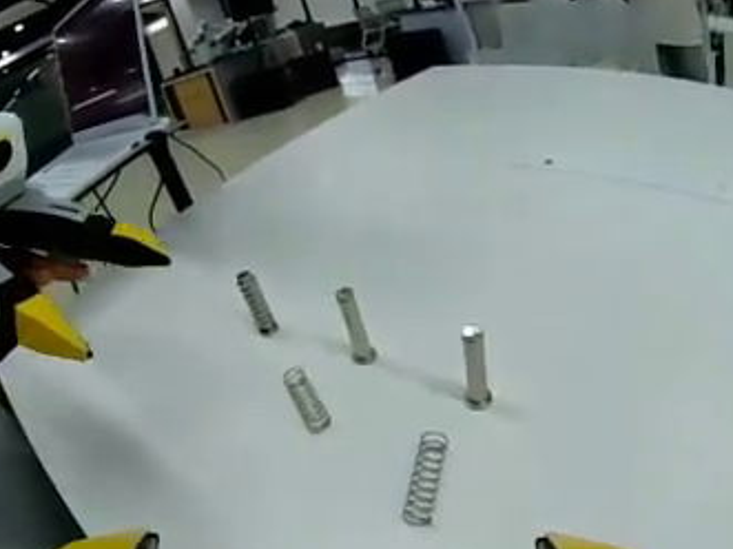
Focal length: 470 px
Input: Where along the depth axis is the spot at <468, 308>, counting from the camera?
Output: 13.7 inches.
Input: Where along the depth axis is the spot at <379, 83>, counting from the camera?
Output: 191.8 inches.
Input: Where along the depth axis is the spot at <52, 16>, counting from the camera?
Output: 171.1 inches.
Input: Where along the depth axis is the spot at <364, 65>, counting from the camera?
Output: 203.9 inches.
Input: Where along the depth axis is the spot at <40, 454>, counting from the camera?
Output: 12.5 inches.
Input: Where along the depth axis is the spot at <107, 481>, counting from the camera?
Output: 11.0 inches.
